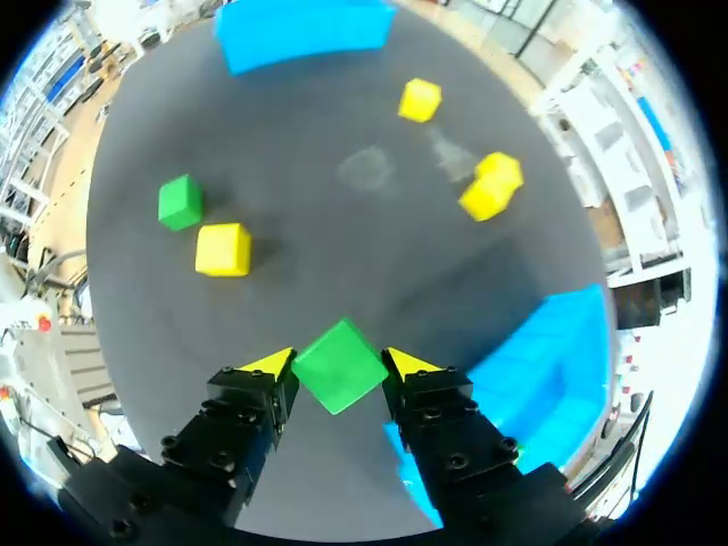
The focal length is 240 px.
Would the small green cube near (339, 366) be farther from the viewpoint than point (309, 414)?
No
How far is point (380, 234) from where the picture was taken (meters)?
0.19 meters
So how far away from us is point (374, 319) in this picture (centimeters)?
18 centimeters
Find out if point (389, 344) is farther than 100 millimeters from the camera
Yes
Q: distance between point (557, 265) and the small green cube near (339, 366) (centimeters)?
27 centimeters
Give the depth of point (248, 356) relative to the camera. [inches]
6 inches
